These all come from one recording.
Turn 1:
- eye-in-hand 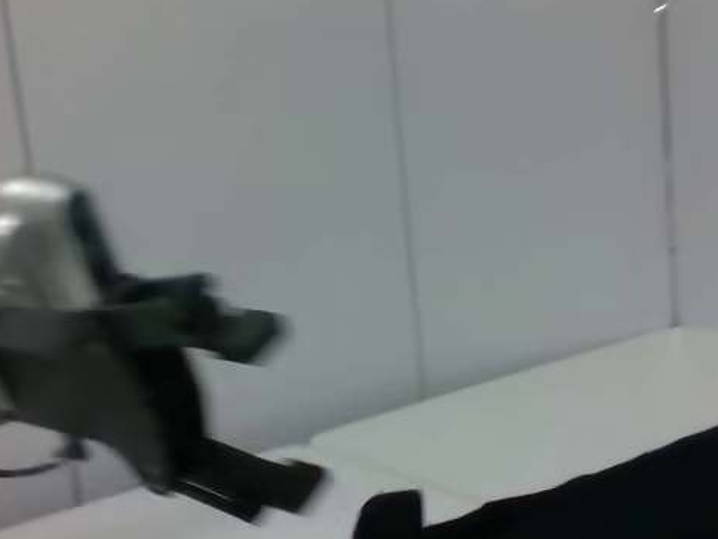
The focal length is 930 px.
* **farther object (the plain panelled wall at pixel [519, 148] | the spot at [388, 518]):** the plain panelled wall at pixel [519, 148]
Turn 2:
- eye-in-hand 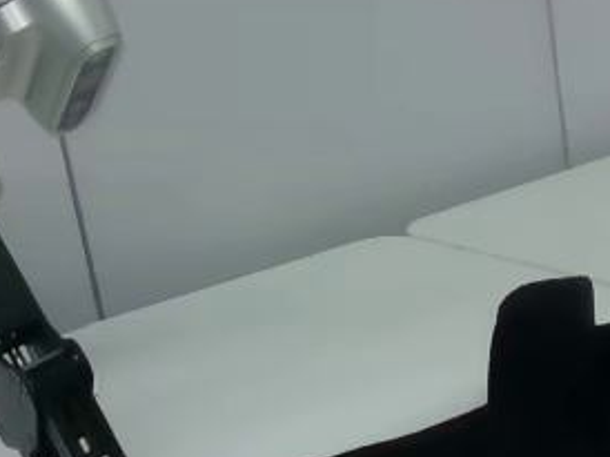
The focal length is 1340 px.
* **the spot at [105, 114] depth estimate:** 0.908 meters
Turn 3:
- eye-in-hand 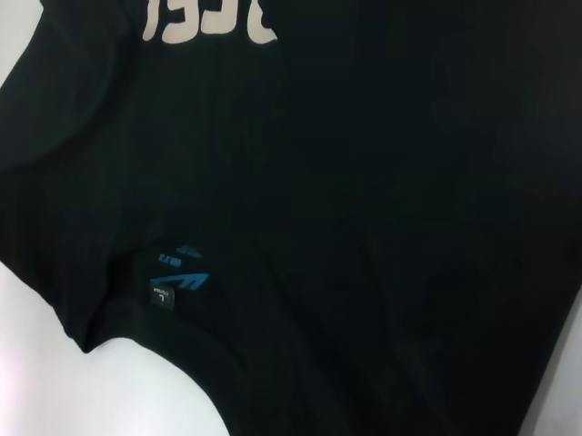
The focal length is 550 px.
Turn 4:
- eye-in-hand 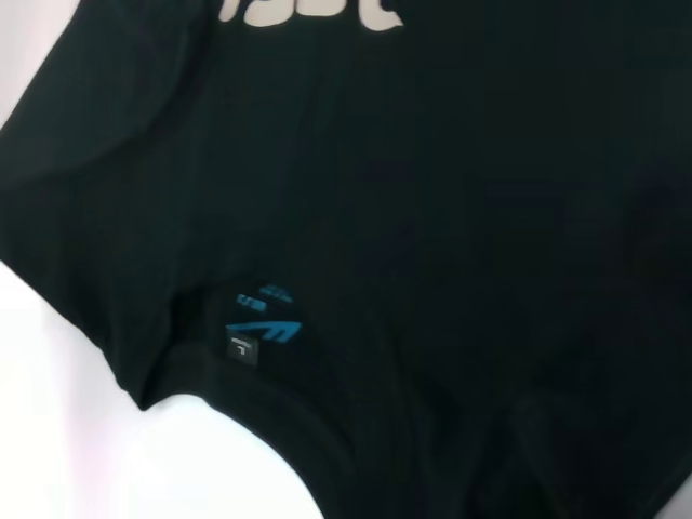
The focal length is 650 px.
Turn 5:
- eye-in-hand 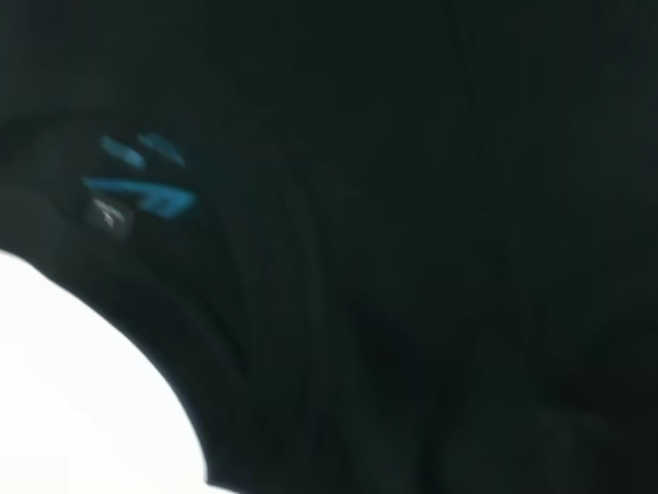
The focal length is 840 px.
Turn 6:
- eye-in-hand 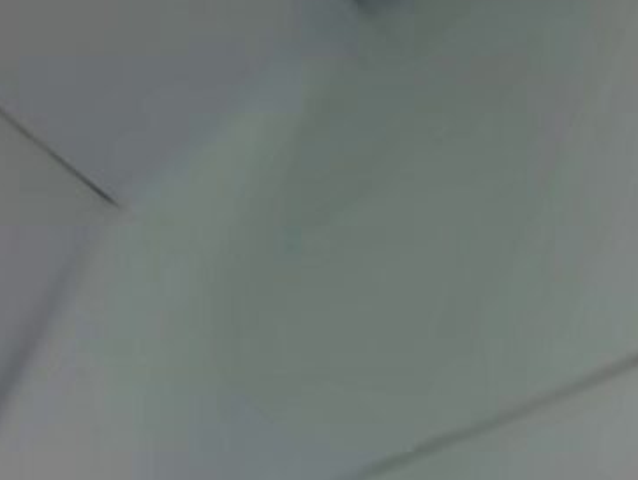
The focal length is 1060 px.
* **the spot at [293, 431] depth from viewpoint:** 0.533 meters
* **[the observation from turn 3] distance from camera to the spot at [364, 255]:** 0.244 meters
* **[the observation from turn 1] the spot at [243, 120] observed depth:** 0.915 meters
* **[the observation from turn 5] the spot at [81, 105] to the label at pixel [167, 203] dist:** 0.053 meters
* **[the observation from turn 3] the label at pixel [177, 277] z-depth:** 0.321 meters
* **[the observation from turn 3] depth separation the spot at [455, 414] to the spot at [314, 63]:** 0.075 meters
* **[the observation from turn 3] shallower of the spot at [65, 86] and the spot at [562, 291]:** the spot at [562, 291]
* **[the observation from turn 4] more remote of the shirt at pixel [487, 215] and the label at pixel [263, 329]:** the label
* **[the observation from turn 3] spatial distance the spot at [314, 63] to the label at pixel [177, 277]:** 0.143 meters
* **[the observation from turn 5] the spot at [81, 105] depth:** 0.311 meters
